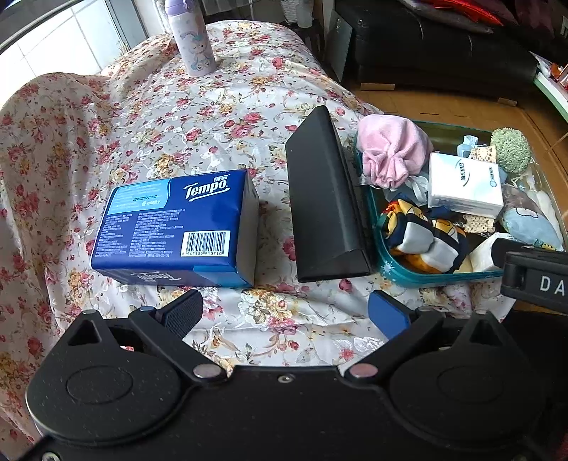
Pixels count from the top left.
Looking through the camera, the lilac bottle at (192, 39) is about 356 mm away.
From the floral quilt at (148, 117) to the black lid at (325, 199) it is 361 mm.
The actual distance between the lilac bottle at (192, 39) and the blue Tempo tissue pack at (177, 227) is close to 382 mm.
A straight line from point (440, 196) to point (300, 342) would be 167 mm long.
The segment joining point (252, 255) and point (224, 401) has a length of 179 mm.
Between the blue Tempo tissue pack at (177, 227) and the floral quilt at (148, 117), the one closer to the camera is the blue Tempo tissue pack.
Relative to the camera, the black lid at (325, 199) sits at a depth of 205 mm.
